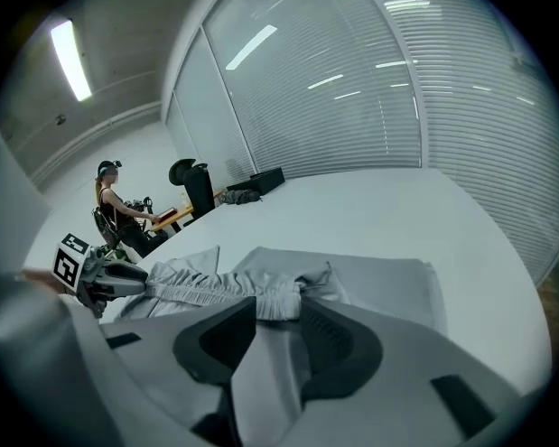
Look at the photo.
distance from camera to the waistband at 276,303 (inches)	5
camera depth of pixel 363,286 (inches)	5
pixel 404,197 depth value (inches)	10
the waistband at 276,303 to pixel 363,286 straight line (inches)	4
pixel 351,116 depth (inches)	19
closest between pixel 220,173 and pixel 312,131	pixel 312,131
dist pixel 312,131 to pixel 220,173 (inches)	47
